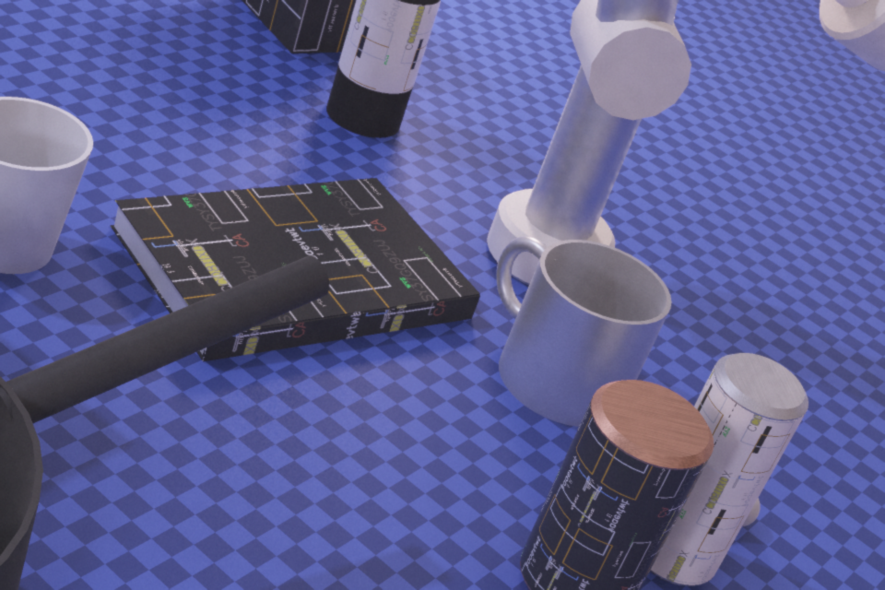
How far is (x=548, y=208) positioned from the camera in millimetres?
1050

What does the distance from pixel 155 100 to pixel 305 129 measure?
114 mm

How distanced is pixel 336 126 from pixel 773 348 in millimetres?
369

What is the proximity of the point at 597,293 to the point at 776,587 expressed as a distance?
222 millimetres

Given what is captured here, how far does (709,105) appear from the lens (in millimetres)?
1406

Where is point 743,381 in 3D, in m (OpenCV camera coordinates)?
(0.158, 0.045, 0.796)

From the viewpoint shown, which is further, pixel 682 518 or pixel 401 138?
pixel 401 138

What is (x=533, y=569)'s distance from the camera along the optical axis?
81.0 cm

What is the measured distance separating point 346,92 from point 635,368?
351 mm

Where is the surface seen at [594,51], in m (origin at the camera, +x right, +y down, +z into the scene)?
(0.097, -0.155, 0.969)

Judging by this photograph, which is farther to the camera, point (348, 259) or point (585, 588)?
point (348, 259)

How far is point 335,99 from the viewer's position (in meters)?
1.17

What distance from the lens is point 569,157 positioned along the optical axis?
1026 mm

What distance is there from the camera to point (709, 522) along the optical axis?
0.82 m

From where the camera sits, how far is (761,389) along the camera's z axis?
0.80 m

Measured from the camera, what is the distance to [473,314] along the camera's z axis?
100.9 centimetres

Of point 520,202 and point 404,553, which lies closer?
point 404,553

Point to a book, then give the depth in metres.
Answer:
(283, 230), 0.992 metres
